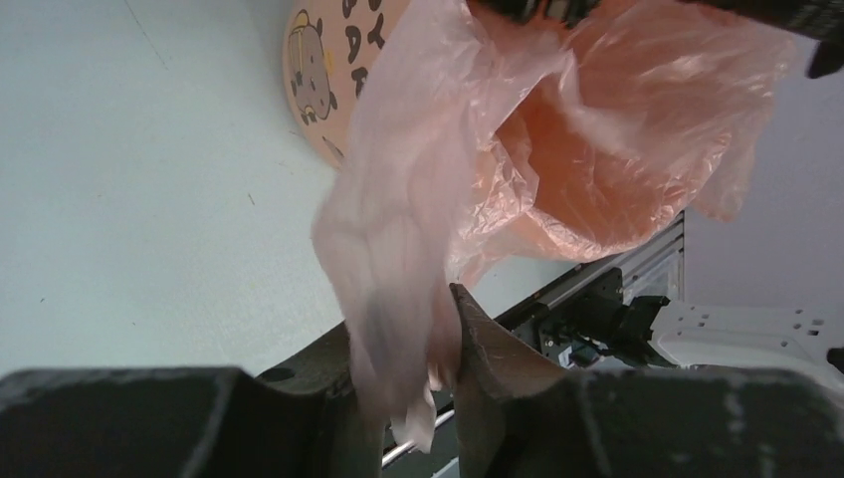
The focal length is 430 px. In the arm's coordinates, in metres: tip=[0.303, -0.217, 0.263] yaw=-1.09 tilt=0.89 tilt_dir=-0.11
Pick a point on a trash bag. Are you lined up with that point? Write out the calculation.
Trash bag: pixel (543, 134)
Where the gripper would land, going straight down: (250, 219)
Gap right in the image ≈ 0.111 m
Gap up in the image ≈ 0.059 m
Image right, in the arm's axes = (cos(yaw), sin(yaw)) = (cos(-1.09), sin(-1.09)) = (0.462, -0.887)
Image up, in the arm's axes = (-sin(yaw), cos(yaw)) = (0.887, 0.462)
Move = gap right * image right + gap up * image up = 0.111 * (0.462, -0.887) + 0.059 * (0.887, 0.462) = (0.104, -0.071) m
Goal = tip + move = (0.303, -0.217) + (0.104, -0.071) = (0.407, -0.288) m
Length of the move = sqrt(0.104^2 + (-0.071)^2) = 0.126 m
Lined up (within 0.02 m)? 0.126 >= 0.02, so no
